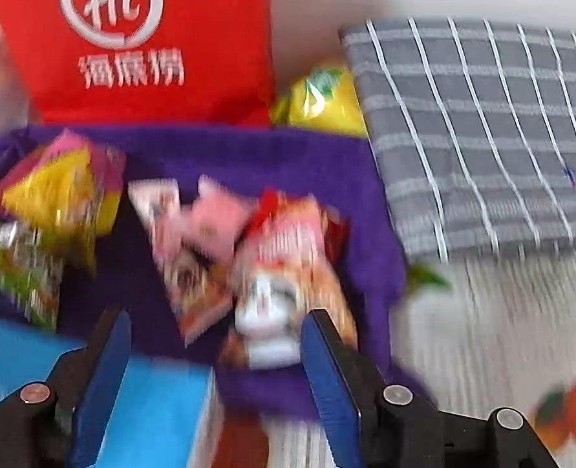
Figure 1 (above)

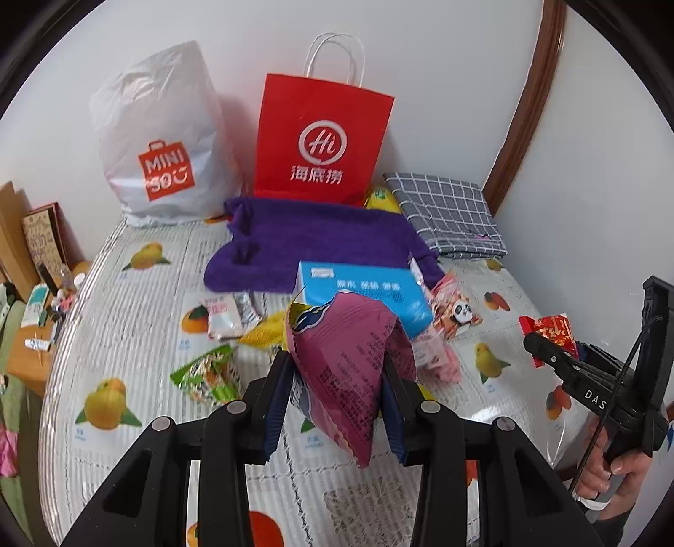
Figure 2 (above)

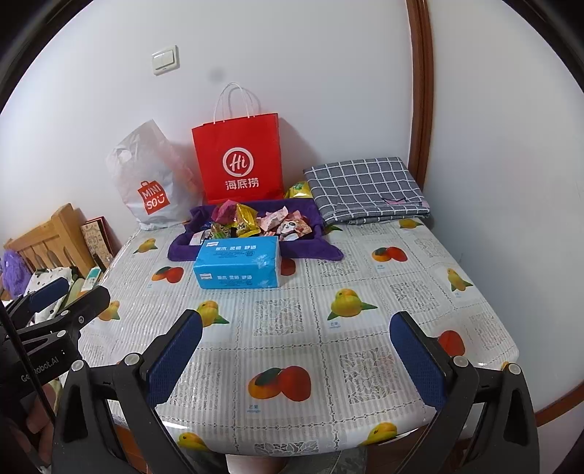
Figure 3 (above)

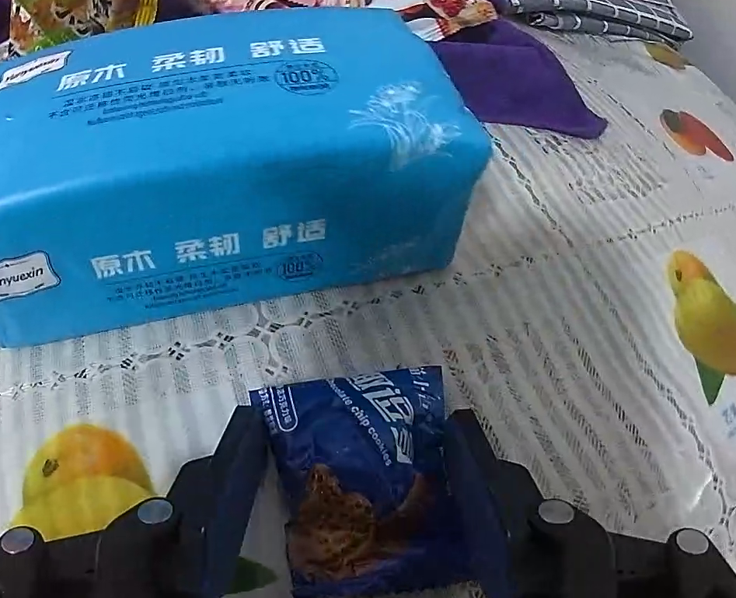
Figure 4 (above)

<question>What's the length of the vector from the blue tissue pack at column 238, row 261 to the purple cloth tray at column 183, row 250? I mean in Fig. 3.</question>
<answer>0.180 m</answer>
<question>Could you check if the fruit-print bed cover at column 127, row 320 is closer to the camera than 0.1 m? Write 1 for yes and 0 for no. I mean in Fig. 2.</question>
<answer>0</answer>
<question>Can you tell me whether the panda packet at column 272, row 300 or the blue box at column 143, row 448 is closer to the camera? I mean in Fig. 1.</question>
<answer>the blue box</answer>
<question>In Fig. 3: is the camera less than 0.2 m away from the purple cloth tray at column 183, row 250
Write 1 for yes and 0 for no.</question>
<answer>0</answer>
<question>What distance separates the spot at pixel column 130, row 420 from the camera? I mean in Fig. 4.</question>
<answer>0.119 m</answer>
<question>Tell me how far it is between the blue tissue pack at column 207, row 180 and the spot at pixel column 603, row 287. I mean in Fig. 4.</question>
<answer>0.146 m</answer>
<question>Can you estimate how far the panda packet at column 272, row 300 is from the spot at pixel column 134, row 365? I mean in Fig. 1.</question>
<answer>0.078 m</answer>
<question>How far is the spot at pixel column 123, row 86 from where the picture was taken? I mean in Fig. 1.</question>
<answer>0.299 m</answer>
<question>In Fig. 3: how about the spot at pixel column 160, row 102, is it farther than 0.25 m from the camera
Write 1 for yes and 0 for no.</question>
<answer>1</answer>
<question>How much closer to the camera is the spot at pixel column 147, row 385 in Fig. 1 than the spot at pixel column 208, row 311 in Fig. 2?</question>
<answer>0.110 m</answer>
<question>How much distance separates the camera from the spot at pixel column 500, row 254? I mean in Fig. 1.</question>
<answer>0.265 m</answer>
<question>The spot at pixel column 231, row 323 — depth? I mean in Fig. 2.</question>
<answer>0.271 m</answer>
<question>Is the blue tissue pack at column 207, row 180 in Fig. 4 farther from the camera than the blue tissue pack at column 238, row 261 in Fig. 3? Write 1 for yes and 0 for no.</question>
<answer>0</answer>
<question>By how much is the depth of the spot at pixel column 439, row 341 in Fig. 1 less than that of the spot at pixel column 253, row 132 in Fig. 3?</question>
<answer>0.268 m</answer>
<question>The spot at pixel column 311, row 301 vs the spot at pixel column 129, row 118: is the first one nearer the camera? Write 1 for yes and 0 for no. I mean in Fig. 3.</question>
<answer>1</answer>
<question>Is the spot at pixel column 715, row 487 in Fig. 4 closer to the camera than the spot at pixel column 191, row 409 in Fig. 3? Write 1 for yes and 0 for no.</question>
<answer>1</answer>
